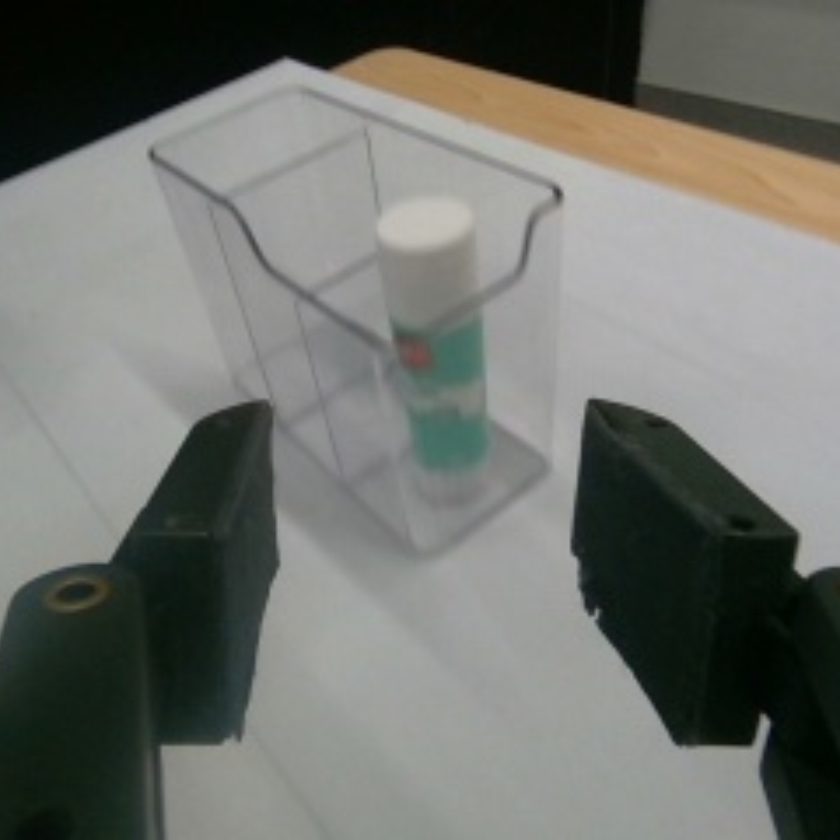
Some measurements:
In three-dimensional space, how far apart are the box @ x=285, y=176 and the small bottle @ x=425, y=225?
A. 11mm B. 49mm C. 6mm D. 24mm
B
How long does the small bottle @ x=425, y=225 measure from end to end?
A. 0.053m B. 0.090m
B
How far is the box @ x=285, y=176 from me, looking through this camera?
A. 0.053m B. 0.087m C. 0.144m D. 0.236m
D
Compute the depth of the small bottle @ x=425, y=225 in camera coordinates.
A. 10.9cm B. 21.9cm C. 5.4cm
B
